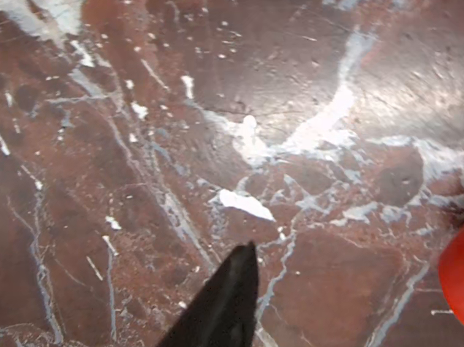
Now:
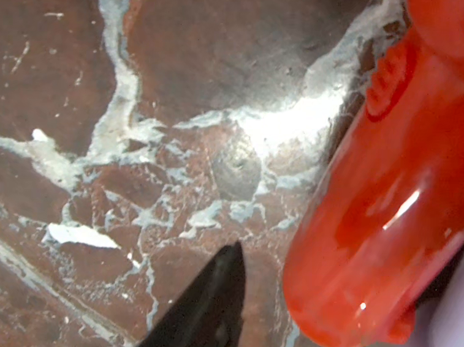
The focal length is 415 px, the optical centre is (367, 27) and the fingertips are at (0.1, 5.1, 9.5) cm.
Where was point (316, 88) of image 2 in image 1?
out of view
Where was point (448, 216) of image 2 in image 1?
out of view
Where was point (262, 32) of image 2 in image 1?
out of view
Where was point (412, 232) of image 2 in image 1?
out of view
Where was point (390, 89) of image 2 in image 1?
out of view
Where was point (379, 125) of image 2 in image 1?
out of view
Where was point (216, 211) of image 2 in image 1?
[370, 210]
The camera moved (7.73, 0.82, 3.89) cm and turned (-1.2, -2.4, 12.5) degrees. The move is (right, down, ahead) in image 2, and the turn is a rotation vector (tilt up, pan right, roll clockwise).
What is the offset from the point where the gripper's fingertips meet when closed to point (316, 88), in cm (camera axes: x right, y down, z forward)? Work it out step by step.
Same point in image 1: out of view, so can't triangulate
Depth ≈ 12.2 cm
Right of the camera = (x − centre x) × depth ÷ focal length = (316 − 367) × 12.2 ÷ 415 = -1.5 cm
Down from the camera = (y − centre y) × depth ÷ focal length = (88 − 27) × 12.2 ÷ 415 = 1.8 cm
Offset = (right, down, depth) − fingertips = (-1.5, 1.8, 12.2) − (0.1, 5.1, 9.5) = (-1.6, -3.3, 2.7) cm
Between the fingers? no
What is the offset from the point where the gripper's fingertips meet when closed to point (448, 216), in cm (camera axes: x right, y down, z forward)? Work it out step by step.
Same point in image 1: out of view, so can't triangulate
Depth ≈ 8.7 cm
Right of the camera ≈ 1.7 cm
Down from the camera ≈ 3.7 cm
Offset = (right, down, depth) − fingertips = (1.7, 3.7, 8.7) − (0.1, 5.1, 9.5) = (1.6, -1.4, -0.8) cm
Between the fingers? maybe
